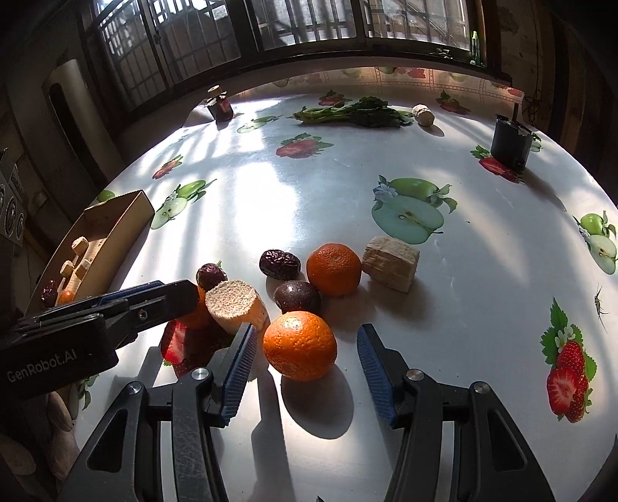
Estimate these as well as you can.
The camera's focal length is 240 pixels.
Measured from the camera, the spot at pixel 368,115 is 29 centimetres away.
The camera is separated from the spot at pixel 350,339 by 13 centimetres.
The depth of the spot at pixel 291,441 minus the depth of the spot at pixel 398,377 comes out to 2 centimetres.
